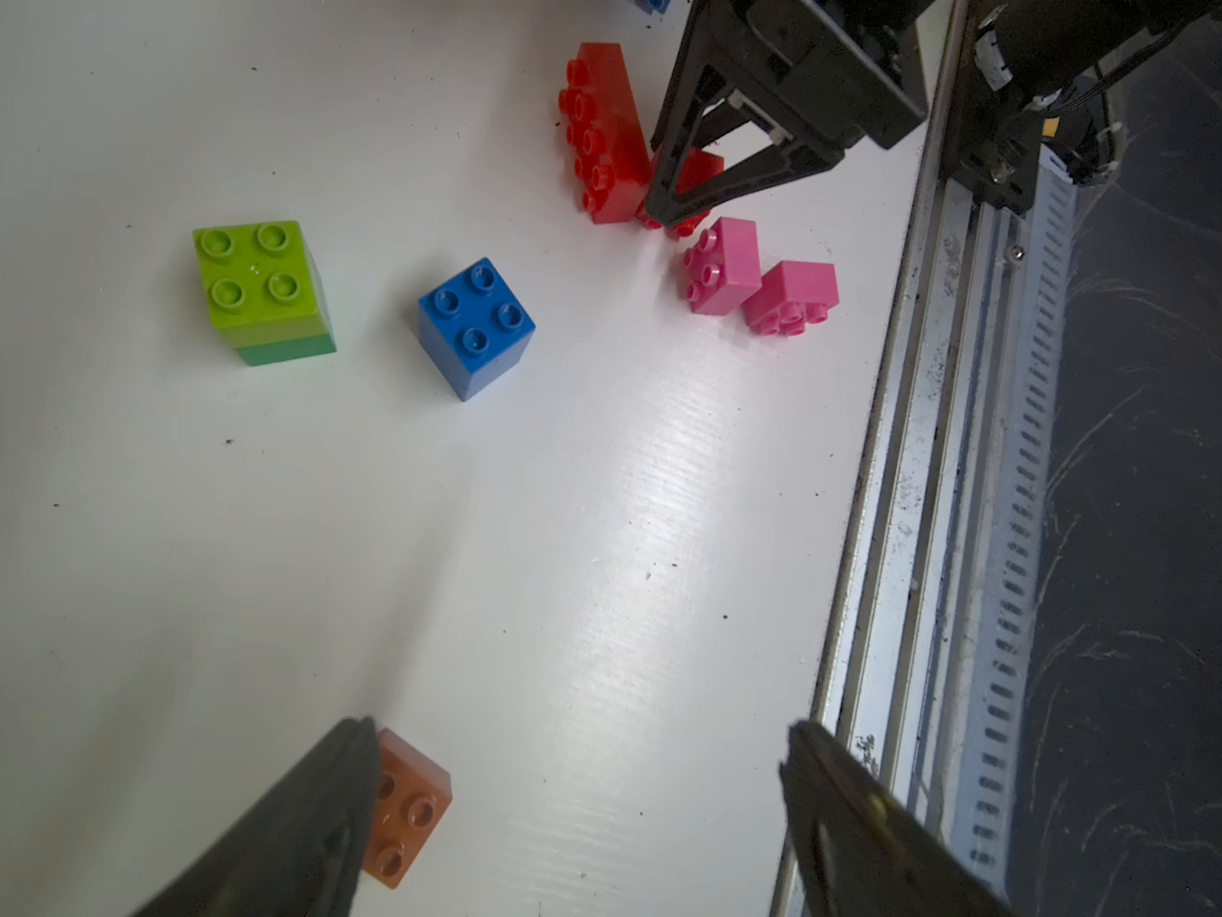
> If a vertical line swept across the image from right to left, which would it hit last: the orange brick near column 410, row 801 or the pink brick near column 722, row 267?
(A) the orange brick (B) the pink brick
A
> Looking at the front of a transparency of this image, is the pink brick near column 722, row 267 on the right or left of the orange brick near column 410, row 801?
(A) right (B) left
A
